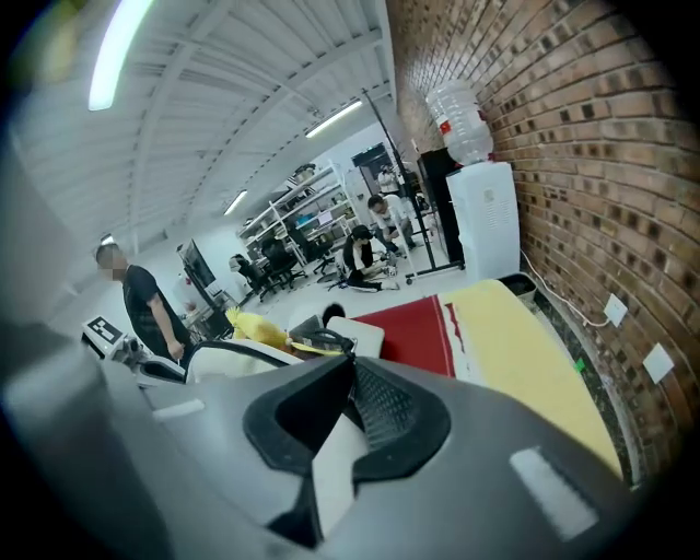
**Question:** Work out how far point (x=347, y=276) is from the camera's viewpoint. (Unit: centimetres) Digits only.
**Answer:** 208.1

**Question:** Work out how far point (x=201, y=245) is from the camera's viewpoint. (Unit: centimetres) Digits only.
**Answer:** 345.0

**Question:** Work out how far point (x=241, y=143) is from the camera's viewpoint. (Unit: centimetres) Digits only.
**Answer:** 210.9

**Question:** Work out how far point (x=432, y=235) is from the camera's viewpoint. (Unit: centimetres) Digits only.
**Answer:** 216.4

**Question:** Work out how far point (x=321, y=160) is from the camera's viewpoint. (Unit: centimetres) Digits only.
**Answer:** 393.1

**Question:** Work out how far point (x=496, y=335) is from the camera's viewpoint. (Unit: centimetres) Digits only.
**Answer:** 14.4

